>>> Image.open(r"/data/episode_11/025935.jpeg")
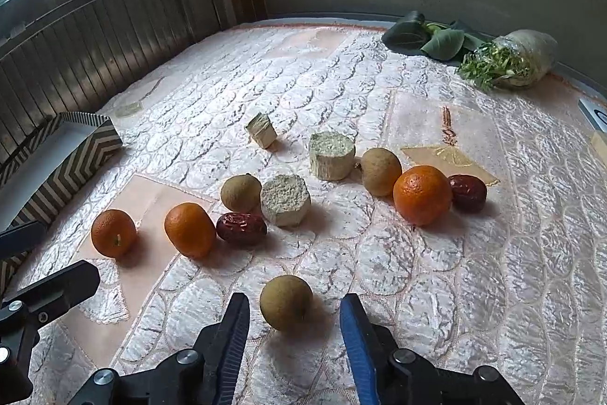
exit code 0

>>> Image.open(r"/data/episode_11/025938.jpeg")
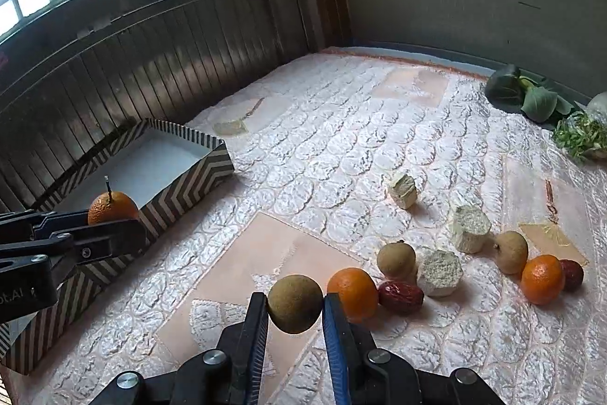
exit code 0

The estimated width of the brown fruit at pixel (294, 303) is 0.025 m.
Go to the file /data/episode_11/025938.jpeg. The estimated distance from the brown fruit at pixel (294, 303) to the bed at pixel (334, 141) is 0.218 m.
